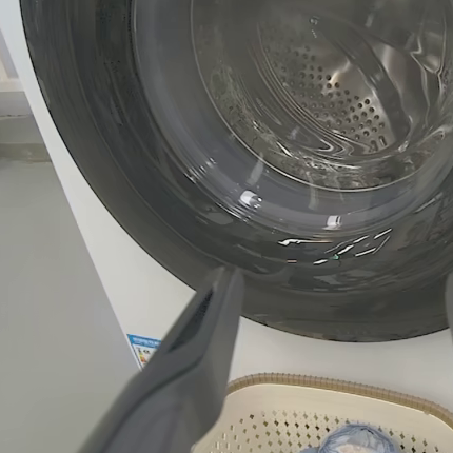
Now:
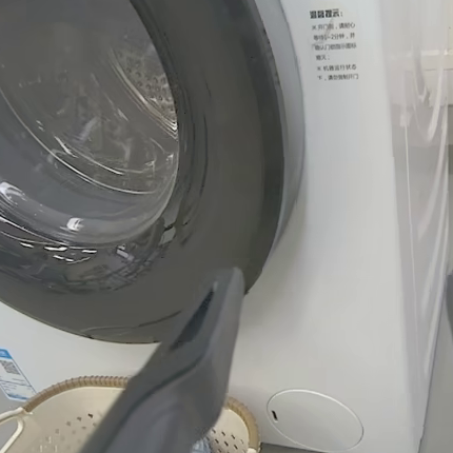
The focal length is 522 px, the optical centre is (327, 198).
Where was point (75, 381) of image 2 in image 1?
[255, 378]
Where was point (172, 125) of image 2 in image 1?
[425, 118]
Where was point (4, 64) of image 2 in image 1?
[238, 48]
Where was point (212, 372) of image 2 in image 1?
on the gripper
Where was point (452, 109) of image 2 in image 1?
out of view
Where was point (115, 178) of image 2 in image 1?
[337, 170]
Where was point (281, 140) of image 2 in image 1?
out of view
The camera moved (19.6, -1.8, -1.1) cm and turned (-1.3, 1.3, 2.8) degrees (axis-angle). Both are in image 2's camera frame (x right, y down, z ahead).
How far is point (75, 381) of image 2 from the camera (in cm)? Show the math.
Match in image 1: (255, 378)
Lens distortion: small
With the camera's turn undone = (255, 378) rotated by (1.3, -1.3, -2.8) degrees = (252, 369)
Shift in x = 252 - 75 = 177 px
Pixels from centre = 252 - 327 = -75 px
Depth = (focal length * move right - pixels from centre * move ahead) / shift = (522 * 19.6 - (-75) * (-1.1)) / 177 = (10231.2 - 82.5) / 177 = 10148.7 / 177 = 57.3 cm
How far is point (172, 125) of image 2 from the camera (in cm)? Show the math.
Match in image 1: (425, 118)
Lens distortion: small
With the camera's turn undone = (425, 118) rotated by (1.3, -1.3, -2.8) degrees = (409, 102)
Shift in x = 409 - 172 = 237 px
Pixels from centre = 409 - 327 = 82 px
Depth = (focal length * move right - pixels from centre * move ahead) / shift = (522 * 19.6 - 82 * (-1.1)) / 237 = (10231.2 - (-90.2)) / 237 = 10321.4 / 237 = 43.6 cm
